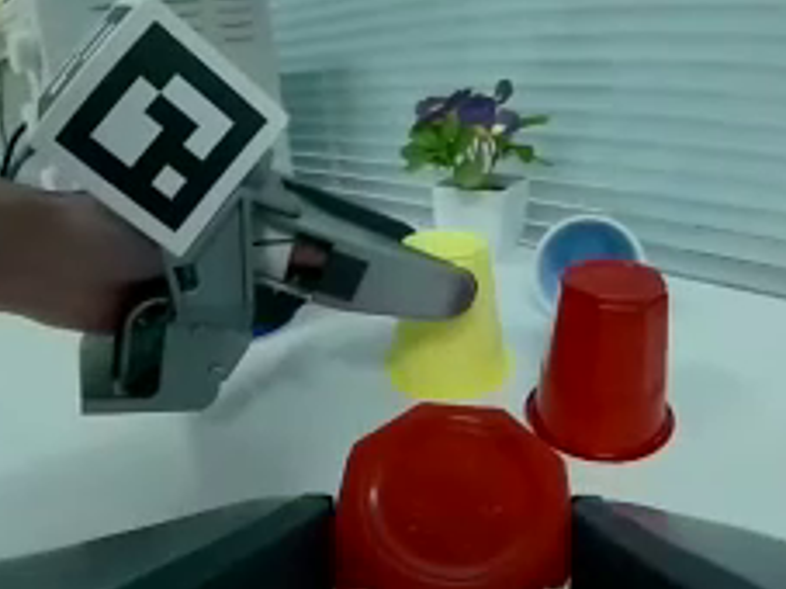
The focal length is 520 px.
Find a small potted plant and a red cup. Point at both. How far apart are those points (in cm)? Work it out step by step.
Small potted plant: pixel (465, 129), depth ≈ 40.4 cm
Red cup: pixel (604, 382), depth ≈ 21.5 cm
Gap across the image ≈ 15.7 cm
Depth gap = 40.4 − 21.5 = 18.9 cm
Distance = √(gap across the image² + depth gap²) = √(15.7² + 18.9²) = 24.6 cm
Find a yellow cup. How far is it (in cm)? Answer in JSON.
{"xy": [441, 358], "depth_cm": 26.6}
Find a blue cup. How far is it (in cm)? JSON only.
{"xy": [590, 237], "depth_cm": 33.7}
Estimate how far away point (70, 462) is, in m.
0.219
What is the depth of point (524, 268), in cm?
43.2
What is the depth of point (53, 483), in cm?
20.4
